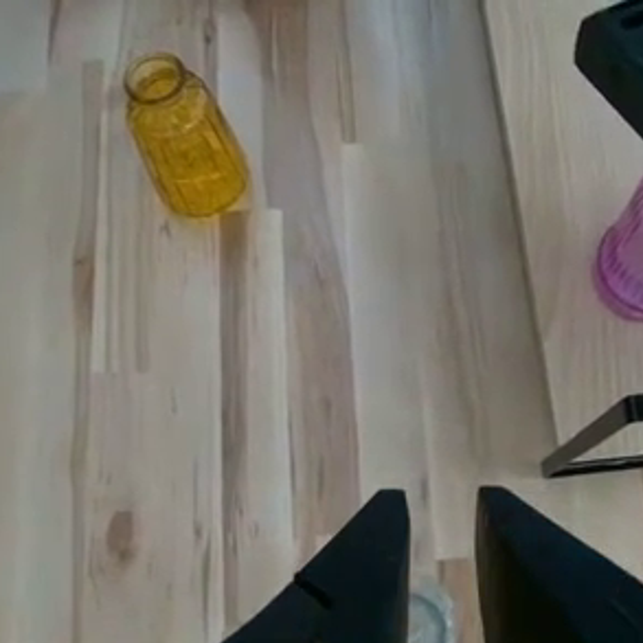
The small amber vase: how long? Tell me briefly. The longest side of the small amber vase is approximately 111 mm.
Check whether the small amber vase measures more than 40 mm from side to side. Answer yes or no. yes
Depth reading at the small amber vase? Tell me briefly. From the viewpoint of this photo, the small amber vase is 447 mm away.
